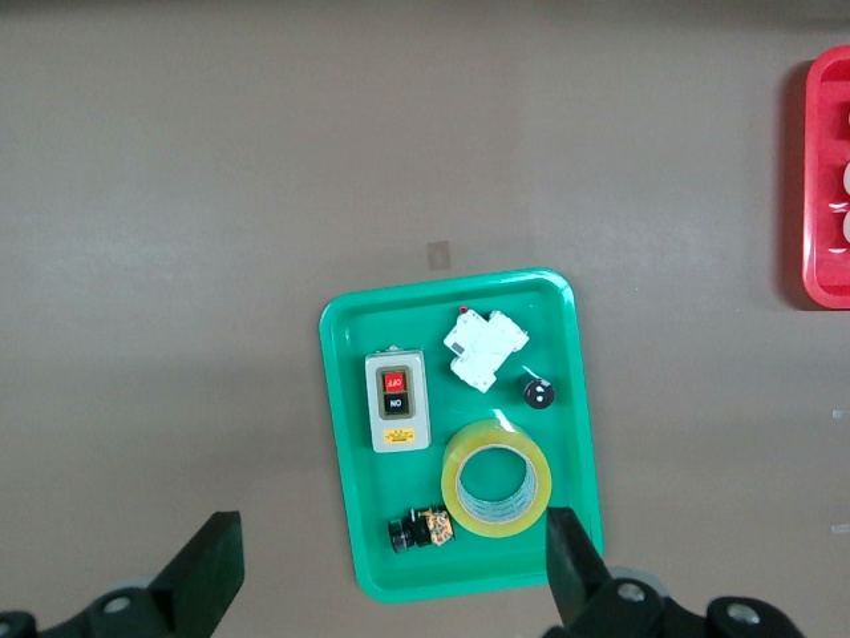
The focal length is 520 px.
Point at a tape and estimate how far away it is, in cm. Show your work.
Location: (494, 519)
Edge pixels: (451, 438), (535, 522)
Span in pixels = sqrt((535 - 451)^2 + (522 - 438)^2) = 119 px
Real span ≈ 11.7 cm
Depth = focal length * real span / span in pixels = 520 * 11.7 / 119 = 51.1 cm
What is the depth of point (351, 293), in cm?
53.5
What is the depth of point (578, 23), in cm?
53.4
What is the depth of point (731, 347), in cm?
55.0
